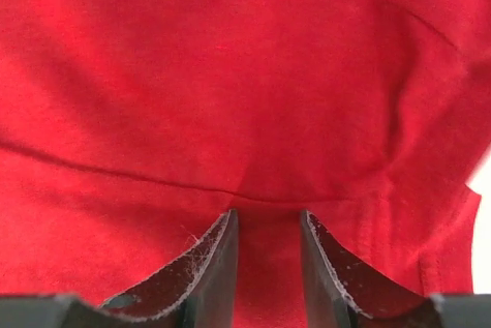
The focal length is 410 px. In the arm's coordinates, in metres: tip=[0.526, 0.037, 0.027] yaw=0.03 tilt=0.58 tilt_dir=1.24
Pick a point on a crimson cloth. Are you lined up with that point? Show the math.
Crimson cloth: pixel (154, 73)
Where the gripper would land: (264, 214)
Gap right in the image ≈ -0.035 m
Gap up in the image ≈ 0.053 m
Image right, in the arm's axes = (cos(yaw), sin(yaw)) = (cos(0.03), sin(0.03)) = (1.000, 0.030)
Image up, in the arm's axes = (-sin(yaw), cos(yaw)) = (-0.030, 1.000)
Move = gap right × image right + gap up × image up = -0.035 × (1.000, 0.030) + 0.053 × (-0.030, 1.000) = (-0.037, 0.052) m
New position = tip + move = (0.526, 0.037) + (-0.037, 0.052) = (0.489, 0.089) m
Length of the move = √((-0.037)² + 0.052²) = 0.064 m
Lined up (within 0.02 m)? 0.064 ≥ 0.02, so no
